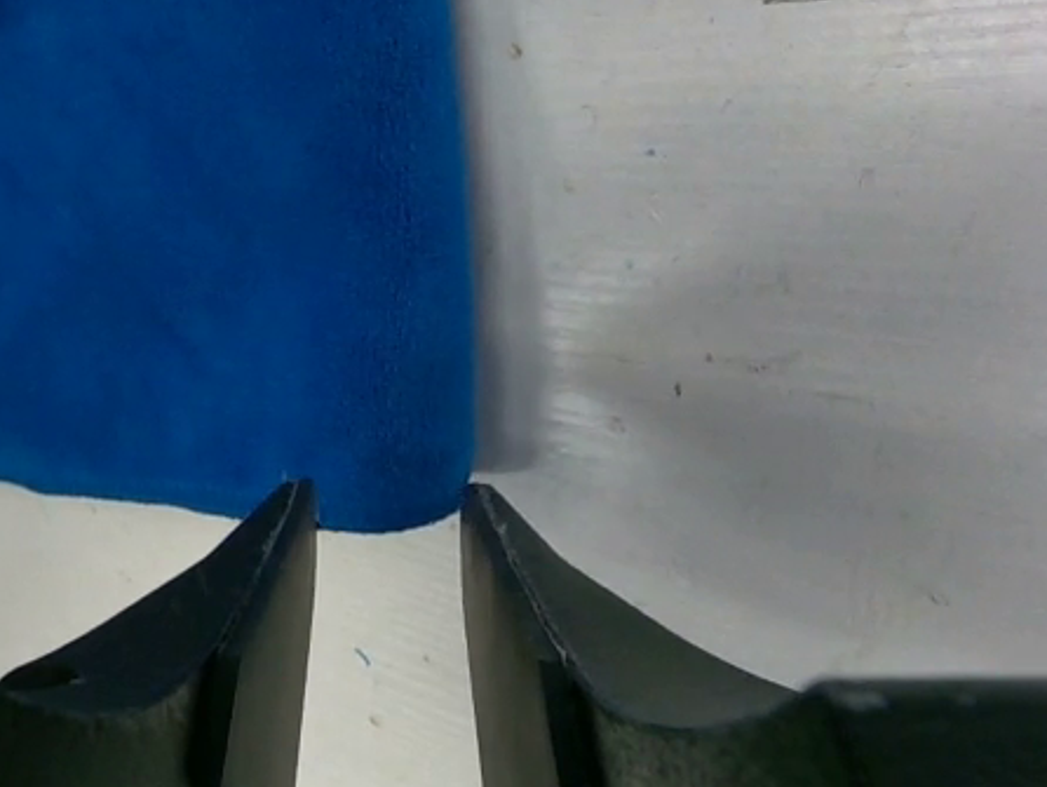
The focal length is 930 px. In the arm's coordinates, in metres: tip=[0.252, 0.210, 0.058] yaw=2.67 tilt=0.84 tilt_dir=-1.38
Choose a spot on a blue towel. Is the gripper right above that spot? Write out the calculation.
Blue towel: at (76, 158)
Spot straight below the gripper: (522, 435)
Gap right in the picture ≈ -0.114 m
Gap up in the picture ≈ 0.055 m
Picture right, in the arm's axes = (cos(yaw), sin(yaw)) = (cos(2.67), sin(2.67)) = (-0.891, 0.454)
Picture up, in the arm's axes = (-sin(yaw), cos(yaw)) = (-0.454, -0.891)
Move = gap right * picture right + gap up * picture up = -0.114 * (-0.891, 0.454) + 0.055 * (-0.454, -0.891) = (0.077, -0.101) m
New position = tip + move = (0.252, 0.210) + (0.077, -0.101) = (0.329, 0.109) m
Length of the move = sqrt(0.077^2 + (-0.101)^2) = 0.127 m
Lined up (within 0.02 m)? 0.127 >= 0.02, so no
